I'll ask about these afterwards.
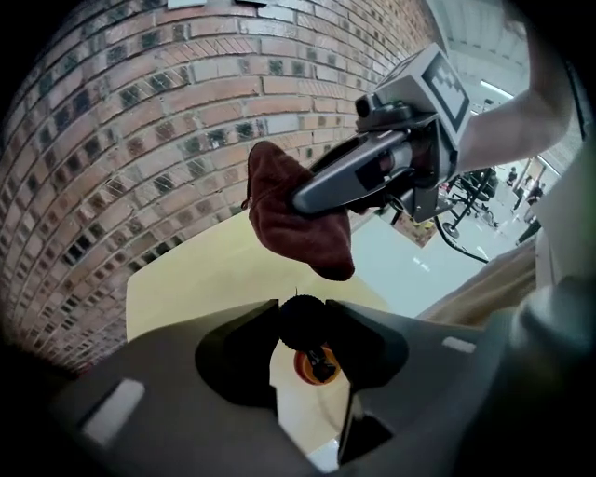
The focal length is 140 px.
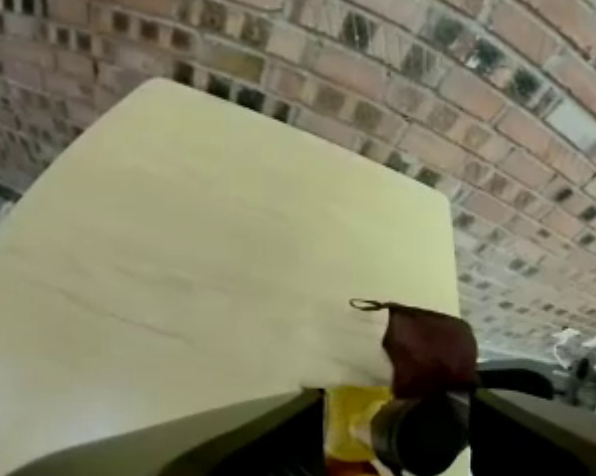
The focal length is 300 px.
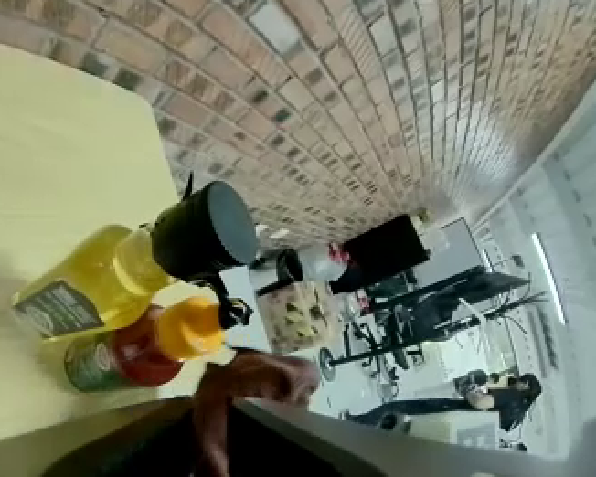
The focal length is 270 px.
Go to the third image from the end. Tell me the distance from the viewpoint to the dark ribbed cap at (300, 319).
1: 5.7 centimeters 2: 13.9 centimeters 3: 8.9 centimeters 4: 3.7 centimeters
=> 3
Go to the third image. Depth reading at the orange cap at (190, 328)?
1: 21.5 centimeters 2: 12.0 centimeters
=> 2
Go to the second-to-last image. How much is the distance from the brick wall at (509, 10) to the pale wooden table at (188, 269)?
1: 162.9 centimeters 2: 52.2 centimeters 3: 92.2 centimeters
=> 2
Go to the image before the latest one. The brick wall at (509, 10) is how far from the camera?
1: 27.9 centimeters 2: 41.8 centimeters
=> 1
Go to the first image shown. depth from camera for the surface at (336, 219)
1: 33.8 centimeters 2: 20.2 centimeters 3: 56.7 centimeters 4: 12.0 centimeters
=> 4
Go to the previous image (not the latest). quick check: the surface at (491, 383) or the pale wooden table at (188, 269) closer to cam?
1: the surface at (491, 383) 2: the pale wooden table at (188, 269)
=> 1
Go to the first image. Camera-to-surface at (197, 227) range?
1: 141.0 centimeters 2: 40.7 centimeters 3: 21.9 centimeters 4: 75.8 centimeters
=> 2
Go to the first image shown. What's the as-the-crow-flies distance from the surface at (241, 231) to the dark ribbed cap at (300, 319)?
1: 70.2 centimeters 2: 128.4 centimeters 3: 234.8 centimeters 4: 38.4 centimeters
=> 4
